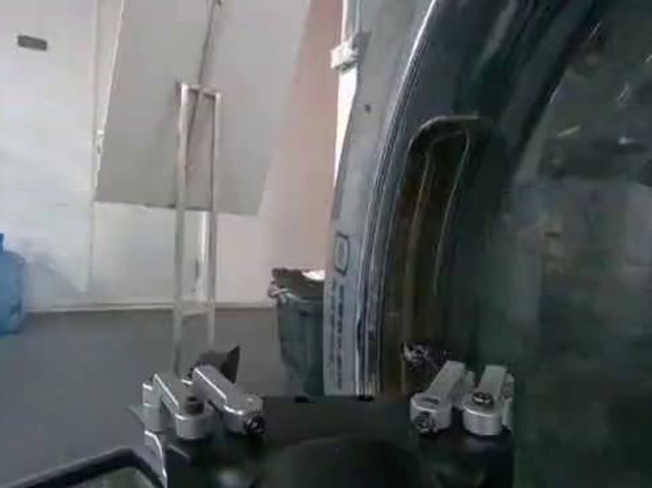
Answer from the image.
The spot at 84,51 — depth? It's about 167.2 cm away.
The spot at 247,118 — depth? It's about 94.1 cm away.
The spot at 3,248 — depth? It's about 162.5 cm away.
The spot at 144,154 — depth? It's about 87.9 cm away.
